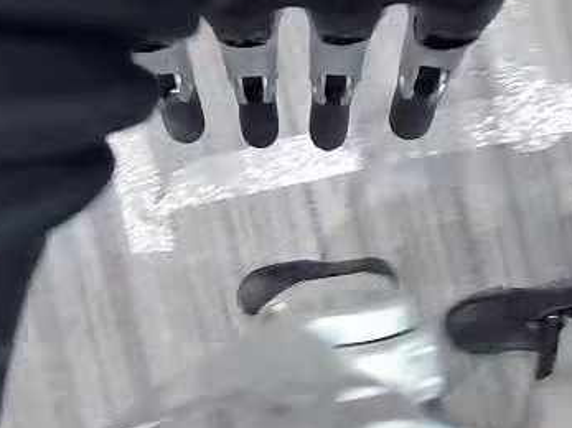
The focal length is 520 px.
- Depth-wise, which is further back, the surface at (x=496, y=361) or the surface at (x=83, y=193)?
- the surface at (x=496, y=361)
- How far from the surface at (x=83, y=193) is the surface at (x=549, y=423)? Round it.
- about 38 cm
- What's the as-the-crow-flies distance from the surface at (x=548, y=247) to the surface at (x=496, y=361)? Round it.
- about 14 cm
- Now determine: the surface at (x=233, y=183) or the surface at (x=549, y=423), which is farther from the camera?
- the surface at (x=233, y=183)
